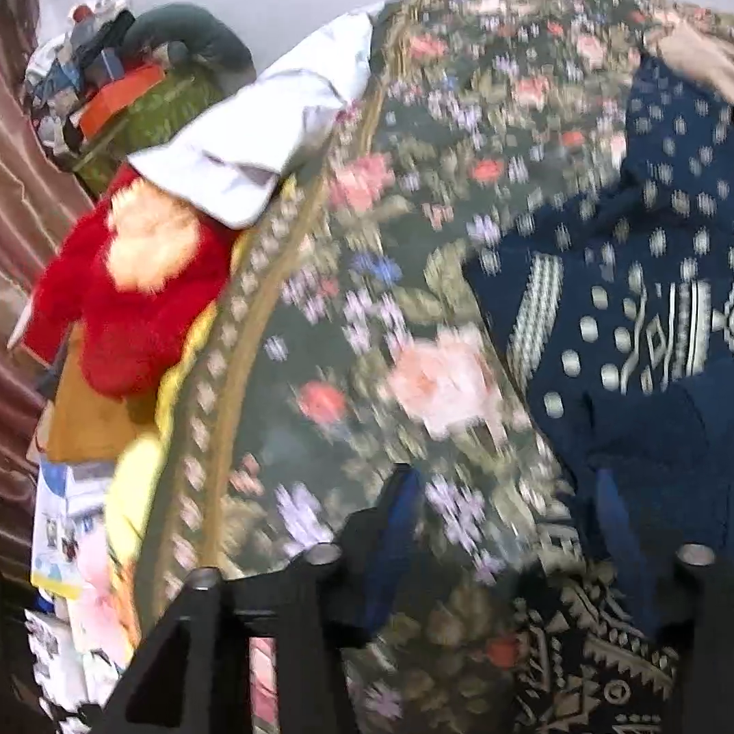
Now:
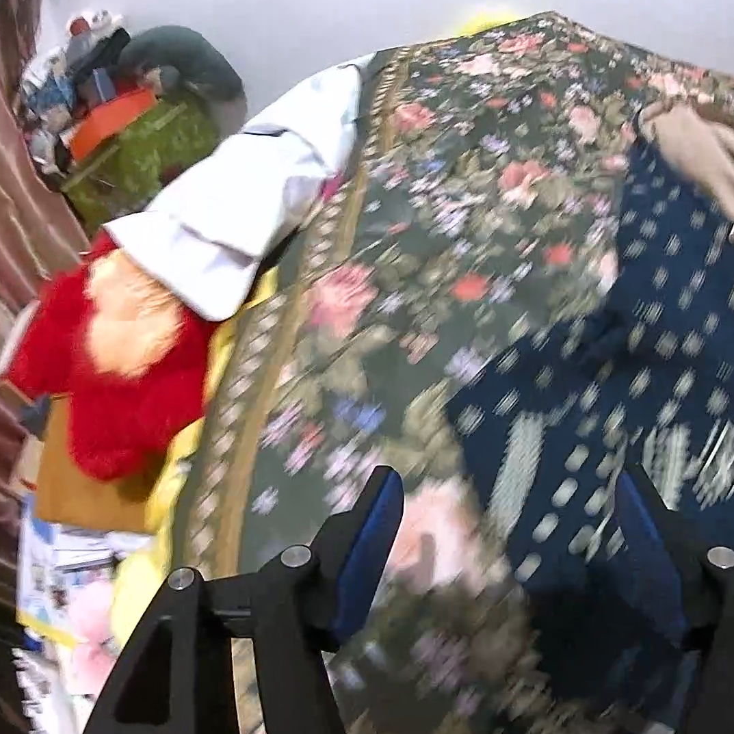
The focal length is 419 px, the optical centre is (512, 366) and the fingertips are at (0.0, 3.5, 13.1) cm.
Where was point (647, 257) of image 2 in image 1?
[655, 132]
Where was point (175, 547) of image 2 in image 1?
[179, 419]
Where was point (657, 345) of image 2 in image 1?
[673, 202]
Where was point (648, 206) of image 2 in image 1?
[654, 97]
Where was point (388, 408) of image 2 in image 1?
[405, 265]
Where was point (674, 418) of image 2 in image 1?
[694, 273]
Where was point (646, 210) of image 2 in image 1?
[651, 99]
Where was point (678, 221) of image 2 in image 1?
[684, 108]
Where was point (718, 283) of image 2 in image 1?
[727, 161]
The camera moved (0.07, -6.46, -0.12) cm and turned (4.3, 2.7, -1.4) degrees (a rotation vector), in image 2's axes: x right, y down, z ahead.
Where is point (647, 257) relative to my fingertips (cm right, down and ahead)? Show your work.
In image 1: (655, 132)
Lens distortion: too large to triangulate
Depth ≈ 24.9 cm
Right of the camera ≈ 8.6 cm
Down from the camera ≈ -6.9 cm
Offset = (right, down, depth) - fingertips = (8.6, -6.9, 24.9) - (0.0, 3.5, 13.1) = (8.6, -10.4, 11.8) cm
If I closed now, would that point be between the fingertips? no
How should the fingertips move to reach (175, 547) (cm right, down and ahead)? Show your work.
In image 1: (179, 419)
Lens distortion: too large to triangulate
Depth ≈ 15.6 cm
Right of the camera ≈ -18.3 cm
Down from the camera ≈ 9.8 cm
Offset = (right, down, depth) - fingertips = (-18.3, 9.8, 15.6) - (0.0, 3.5, 13.1) = (-18.3, 6.3, 2.5) cm
If I closed now, would that point be between the fingertips? no
